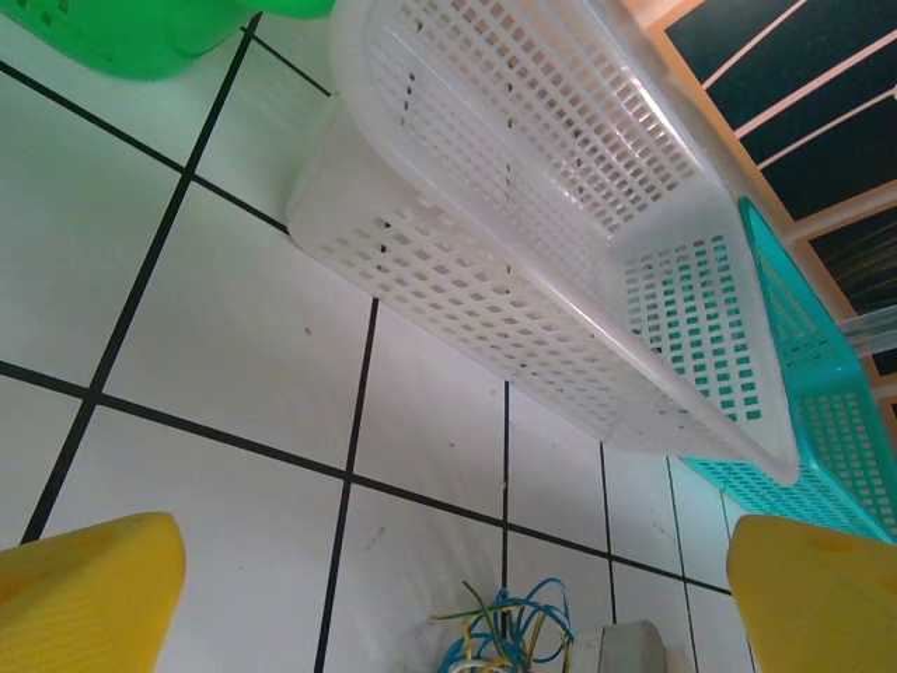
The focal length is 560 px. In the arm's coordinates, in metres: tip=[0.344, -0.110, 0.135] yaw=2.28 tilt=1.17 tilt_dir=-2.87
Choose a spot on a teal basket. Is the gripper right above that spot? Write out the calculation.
Teal basket: at (845, 490)
Spot straight below the gripper: (164, 591)
Error right in the image ≈ 0.414 m
Error up in the image ≈ 0.088 m
Image right, in the arm's axes = (cos(yaw), sin(yaw)) = (cos(2.28), sin(2.28)) = (-0.651, 0.759)
Image up, in the arm's axes = (-sin(yaw), cos(yaw)) = (-0.759, -0.651)
Move = error right × image right + error up × image up = 0.414 × (-0.651, 0.759) + 0.088 × (-0.759, -0.651) = (-0.336, 0.257) m
Target = tip + move = (0.344, -0.110) + (-0.336, 0.257) = (0.008, 0.147) m
Distance to move = √((-0.336)² + 0.257²) = 0.423 m
Lined up (within 0.02 m)? 0.423 ≥ 0.02, so no
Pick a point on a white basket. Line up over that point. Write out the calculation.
White basket: at (502, 181)
Spot straight below the gripper: (164, 591)
Error right in the image ≈ 0.160 m
Error up in the image ≈ 0.280 m
Image right, in the arm's axes = (cos(yaw), sin(yaw)) = (cos(2.28), sin(2.28)) = (-0.651, 0.759)
Image up, in the arm's axes = (-sin(yaw), cos(yaw)) = (-0.759, -0.651)
Move = error right × image right + error up × image up = 0.160 × (-0.651, 0.759) + 0.280 × (-0.759, -0.651) = (-0.317, -0.061) m
Target = tip + move = (0.344, -0.110) + (-0.317, -0.061) = (0.027, -0.171) m
Distance to move = √((-0.317)² + (-0.061)²) = 0.323 m
Lined up before the move (within 0.02 m)? 0.323 ≥ 0.02, so no
